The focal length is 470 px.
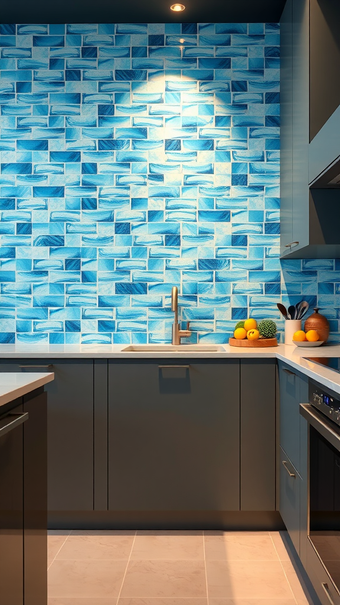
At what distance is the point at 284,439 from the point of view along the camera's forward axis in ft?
7.50

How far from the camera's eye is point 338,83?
2291mm

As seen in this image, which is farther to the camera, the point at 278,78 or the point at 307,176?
the point at 278,78

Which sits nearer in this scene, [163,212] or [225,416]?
[225,416]

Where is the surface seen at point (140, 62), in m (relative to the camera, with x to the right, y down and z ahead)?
(-0.19, -1.51, 2.96)

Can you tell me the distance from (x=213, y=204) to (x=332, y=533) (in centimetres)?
201

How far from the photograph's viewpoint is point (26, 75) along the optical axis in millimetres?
2986

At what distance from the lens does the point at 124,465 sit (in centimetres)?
244

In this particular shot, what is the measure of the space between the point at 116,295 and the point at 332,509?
1.85 m

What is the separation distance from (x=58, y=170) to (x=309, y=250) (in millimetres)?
1625

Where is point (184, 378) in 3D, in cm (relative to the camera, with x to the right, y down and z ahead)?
(8, 40, 245)

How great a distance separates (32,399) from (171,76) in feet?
7.62

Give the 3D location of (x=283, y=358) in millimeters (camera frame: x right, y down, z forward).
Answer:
(536, 267, 2221)

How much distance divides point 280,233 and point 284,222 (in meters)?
0.13

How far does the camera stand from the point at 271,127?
294 centimetres

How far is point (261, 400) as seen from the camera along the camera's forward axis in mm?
2424

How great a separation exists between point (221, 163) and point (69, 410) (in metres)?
1.74

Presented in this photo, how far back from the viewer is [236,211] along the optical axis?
9.66ft

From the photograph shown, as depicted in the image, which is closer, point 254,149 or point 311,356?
point 311,356

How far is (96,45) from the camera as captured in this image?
297cm

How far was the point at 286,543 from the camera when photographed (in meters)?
2.31
